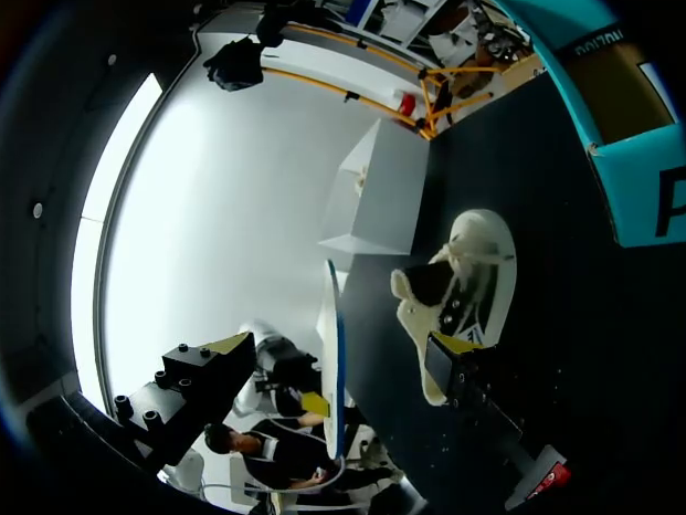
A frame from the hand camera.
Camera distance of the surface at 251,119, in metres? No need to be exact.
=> 1.48m
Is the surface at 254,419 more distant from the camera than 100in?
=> no
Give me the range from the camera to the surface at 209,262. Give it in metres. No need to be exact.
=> 1.44m
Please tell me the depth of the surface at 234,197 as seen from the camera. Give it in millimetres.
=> 1483mm
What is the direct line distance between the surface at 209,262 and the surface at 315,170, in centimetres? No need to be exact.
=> 101cm
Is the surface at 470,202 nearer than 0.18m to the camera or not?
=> no
